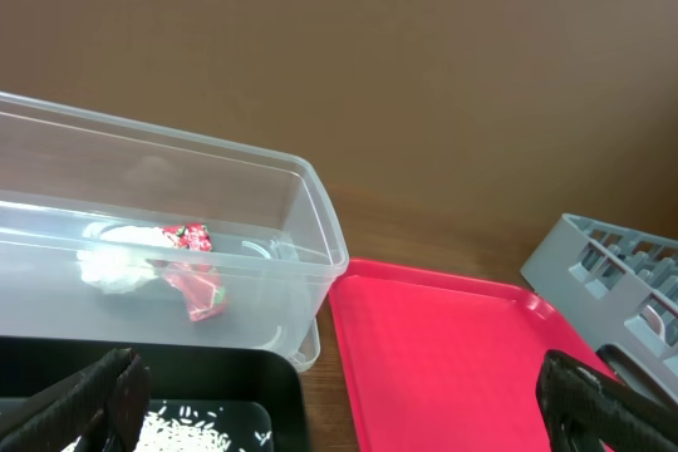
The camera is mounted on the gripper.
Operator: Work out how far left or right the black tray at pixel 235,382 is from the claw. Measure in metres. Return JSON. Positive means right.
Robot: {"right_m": -0.070}
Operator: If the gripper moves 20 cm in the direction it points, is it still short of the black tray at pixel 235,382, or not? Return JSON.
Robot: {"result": false}
